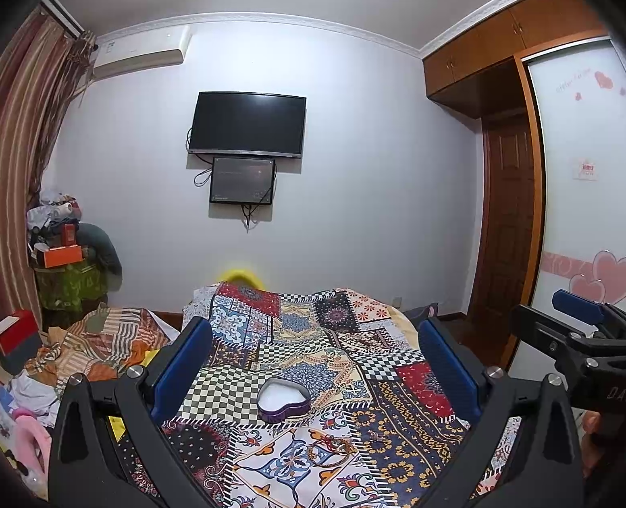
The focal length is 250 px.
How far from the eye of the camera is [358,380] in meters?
0.44

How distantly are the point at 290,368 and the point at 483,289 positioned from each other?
2086mm

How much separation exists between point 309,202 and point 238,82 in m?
1.00

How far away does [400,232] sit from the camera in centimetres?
179.9

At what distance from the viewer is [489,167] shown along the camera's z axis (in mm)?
1754

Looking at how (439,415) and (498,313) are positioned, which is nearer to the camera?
(439,415)

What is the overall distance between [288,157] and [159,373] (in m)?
1.60

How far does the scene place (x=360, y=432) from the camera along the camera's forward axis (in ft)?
1.00

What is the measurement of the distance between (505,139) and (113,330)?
2.96 m

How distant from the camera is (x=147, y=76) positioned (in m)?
1.15

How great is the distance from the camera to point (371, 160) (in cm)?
164.6

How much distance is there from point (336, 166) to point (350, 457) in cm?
160.9

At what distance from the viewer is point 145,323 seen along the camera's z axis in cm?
87.2

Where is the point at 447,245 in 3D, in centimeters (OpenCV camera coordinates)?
(117.2, -6.9, 193.6)

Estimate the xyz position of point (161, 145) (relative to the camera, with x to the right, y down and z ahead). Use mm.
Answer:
(-1007, -711, 1297)

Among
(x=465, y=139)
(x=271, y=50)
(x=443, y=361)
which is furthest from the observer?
(x=465, y=139)

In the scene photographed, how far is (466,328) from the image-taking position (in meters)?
1.94

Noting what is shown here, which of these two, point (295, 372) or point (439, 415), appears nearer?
point (439, 415)

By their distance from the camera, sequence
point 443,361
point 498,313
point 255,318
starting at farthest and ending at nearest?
point 498,313 > point 255,318 > point 443,361

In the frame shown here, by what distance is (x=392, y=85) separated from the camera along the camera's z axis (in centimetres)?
157.8

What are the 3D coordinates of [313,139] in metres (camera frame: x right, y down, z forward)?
(0.004, -0.766, 1.532)

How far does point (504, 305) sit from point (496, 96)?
171.8cm
